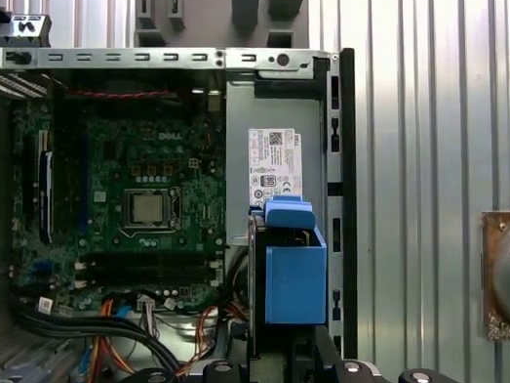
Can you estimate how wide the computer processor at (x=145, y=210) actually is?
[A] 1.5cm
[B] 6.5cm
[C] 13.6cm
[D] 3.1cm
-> [B]
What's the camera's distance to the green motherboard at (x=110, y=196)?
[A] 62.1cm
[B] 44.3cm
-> [B]
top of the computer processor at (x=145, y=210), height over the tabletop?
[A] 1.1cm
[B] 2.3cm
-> [B]
